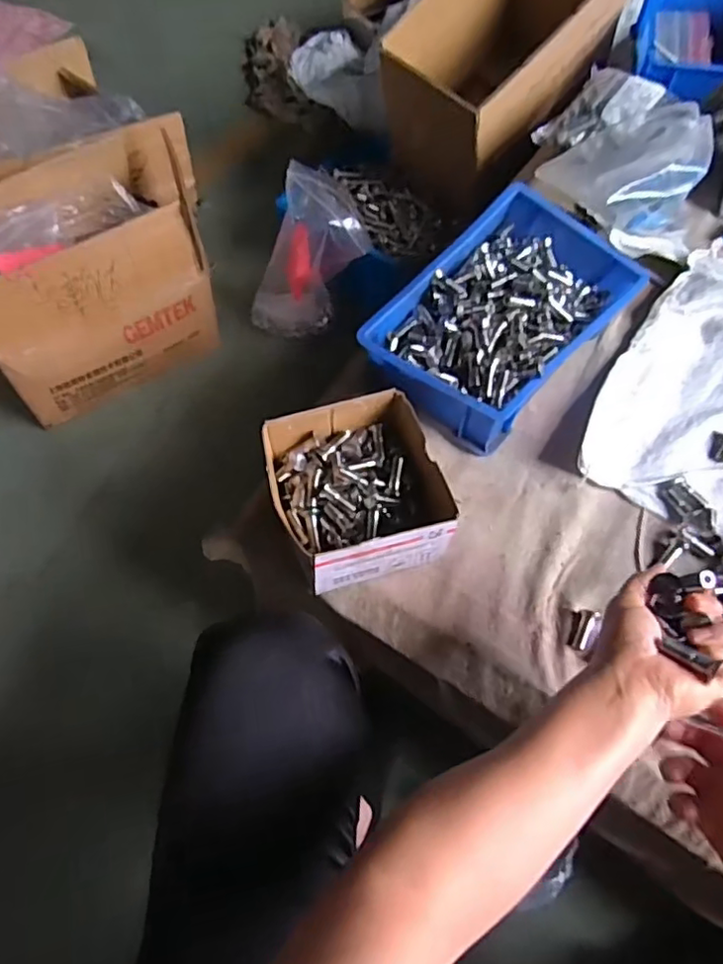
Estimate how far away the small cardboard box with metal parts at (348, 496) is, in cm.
55.4
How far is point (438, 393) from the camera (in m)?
0.580
